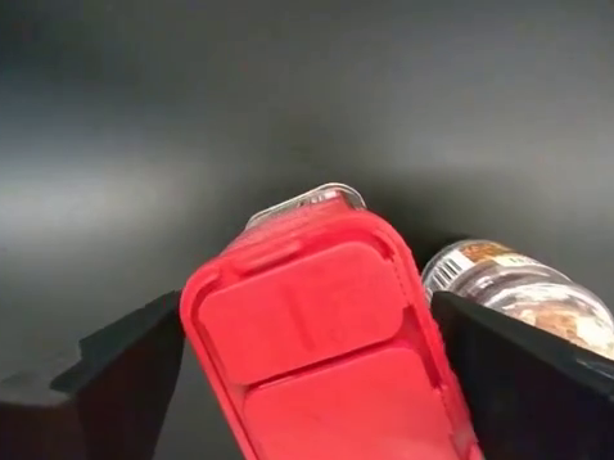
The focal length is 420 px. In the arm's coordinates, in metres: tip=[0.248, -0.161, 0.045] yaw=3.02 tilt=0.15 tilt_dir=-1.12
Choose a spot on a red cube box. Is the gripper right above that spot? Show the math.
Red cube box: at (307, 323)
Spot straight below the gripper: (310, 307)
Error right in the picture ≈ -0.001 m
Error up in the picture ≈ 0.009 m (as if seen from straight overhead; perspective puts the point's pixel below the landing spot)
Picture right, in the arm's axes = (cos(yaw), sin(yaw)) = (cos(3.02), sin(3.02)) = (-0.993, 0.121)
Picture up, in the arm's axes = (-sin(yaw), cos(yaw)) = (-0.121, -0.993)
Move = error right · picture right + error up · picture up = -0.001 · (-0.993, 0.121) + 0.009 · (-0.121, -0.993) = (0.000, -0.009) m
Target = tip + move = (0.248, -0.161) + (0.000, -0.009) = (0.248, -0.170) m
Length of the move = √(0.000² + (-0.009)²) = 0.009 m
Lined up (within 0.02 m)? 0.009 < 0.02, so yes
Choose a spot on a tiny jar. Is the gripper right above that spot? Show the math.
Tiny jar: at (526, 289)
Spot straight below the gripper: (310, 307)
Error right in the picture ≈ 0.055 m
Error up in the picture ≈ 0.006 m
Picture right, in the arm's axes = (cos(yaw), sin(yaw)) = (cos(3.02), sin(3.02)) = (-0.993, 0.121)
Picture up, in the arm's axes = (-sin(yaw), cos(yaw)) = (-0.121, -0.993)
Move = error right · picture right + error up · picture up = 0.055 · (-0.993, 0.121) + 0.006 · (-0.121, -0.993) = (-0.055, 0.001) m
Target = tip + move = (0.248, -0.161) + (-0.055, 0.001) = (0.193, -0.160) m
Length of the move = √((-0.055)² + 0.001²) = 0.055 m
Lined up (within 0.02 m)? 0.055 ≥ 0.02, so no
